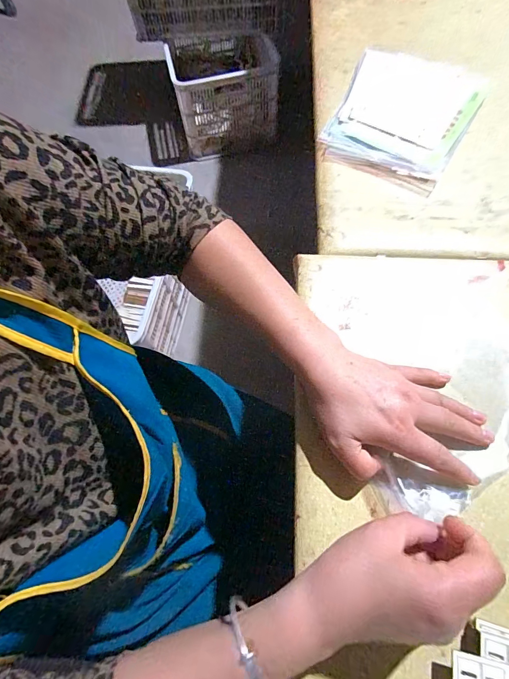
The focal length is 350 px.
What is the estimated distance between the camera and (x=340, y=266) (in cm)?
42.2

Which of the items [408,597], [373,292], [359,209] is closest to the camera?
[408,597]

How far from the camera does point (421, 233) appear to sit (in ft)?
1.480

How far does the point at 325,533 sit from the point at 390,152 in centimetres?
48.8

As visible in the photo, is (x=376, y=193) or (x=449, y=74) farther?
(x=449, y=74)

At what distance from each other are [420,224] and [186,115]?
1287mm

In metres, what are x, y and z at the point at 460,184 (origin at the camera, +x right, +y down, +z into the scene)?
(0.278, -0.209, 0.479)

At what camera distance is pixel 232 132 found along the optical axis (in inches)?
58.90

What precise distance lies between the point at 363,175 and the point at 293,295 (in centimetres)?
25.7

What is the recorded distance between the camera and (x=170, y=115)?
1.890 metres

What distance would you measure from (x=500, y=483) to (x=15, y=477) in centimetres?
39.1

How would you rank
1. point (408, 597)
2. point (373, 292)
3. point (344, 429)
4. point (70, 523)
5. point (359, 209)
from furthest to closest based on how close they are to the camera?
1. point (359, 209)
2. point (373, 292)
3. point (344, 429)
4. point (70, 523)
5. point (408, 597)

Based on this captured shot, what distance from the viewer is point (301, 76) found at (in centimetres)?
141.3

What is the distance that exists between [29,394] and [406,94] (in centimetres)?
61.8

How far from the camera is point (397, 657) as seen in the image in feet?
0.909

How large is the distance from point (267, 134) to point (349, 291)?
1363mm

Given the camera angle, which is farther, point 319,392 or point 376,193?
point 376,193

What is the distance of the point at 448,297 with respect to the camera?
40.0cm

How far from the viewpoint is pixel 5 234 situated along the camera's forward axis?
0.207 metres

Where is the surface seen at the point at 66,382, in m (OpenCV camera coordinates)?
(-0.138, 0.032, 0.253)

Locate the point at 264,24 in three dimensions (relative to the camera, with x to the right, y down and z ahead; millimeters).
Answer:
(36, -1193, 1343)

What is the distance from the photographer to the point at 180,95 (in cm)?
131.8

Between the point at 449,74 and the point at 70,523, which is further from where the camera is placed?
the point at 449,74
